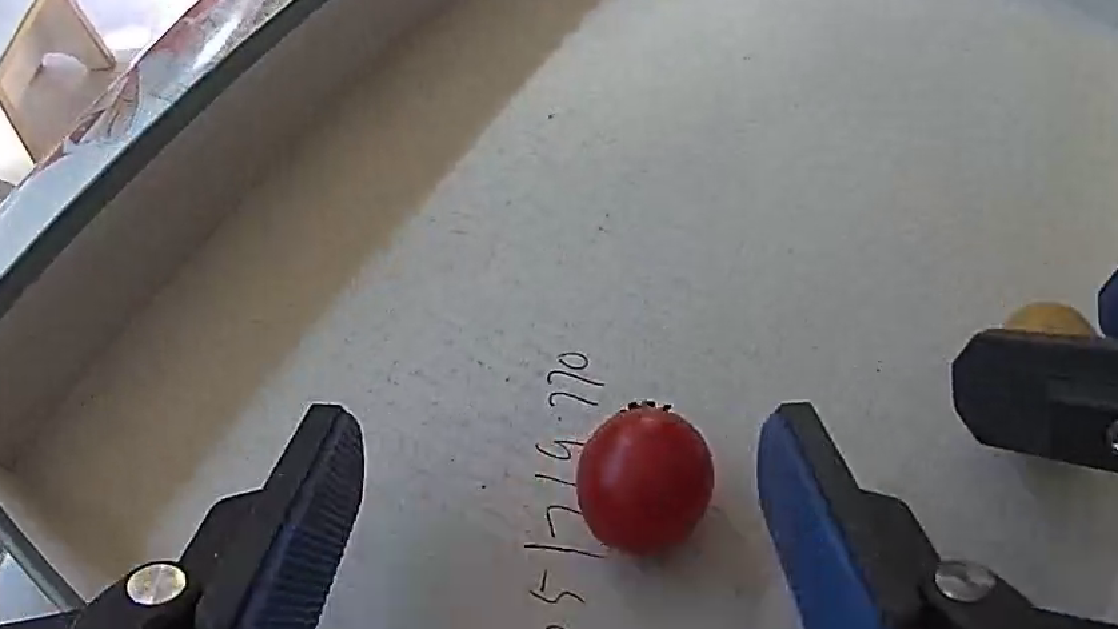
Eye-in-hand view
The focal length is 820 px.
Measured across, the red tomato at column 647, row 462 comes to 21 mm.
In camera coordinates, the red tomato at column 647, row 462 has a depth of 119 mm.
